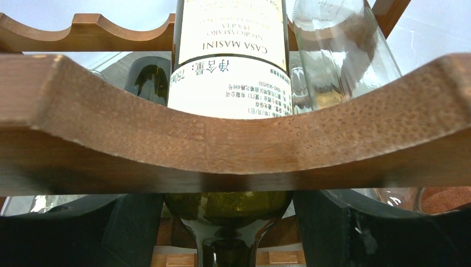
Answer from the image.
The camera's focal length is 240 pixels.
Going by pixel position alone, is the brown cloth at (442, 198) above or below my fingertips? The brown cloth at (442, 198) appears below the fingertips in the photo.
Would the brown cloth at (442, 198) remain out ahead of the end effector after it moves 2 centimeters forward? Yes
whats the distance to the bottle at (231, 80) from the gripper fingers About 5.9 centimeters.
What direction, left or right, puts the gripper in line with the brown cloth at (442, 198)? Right for the brown cloth at (442, 198).
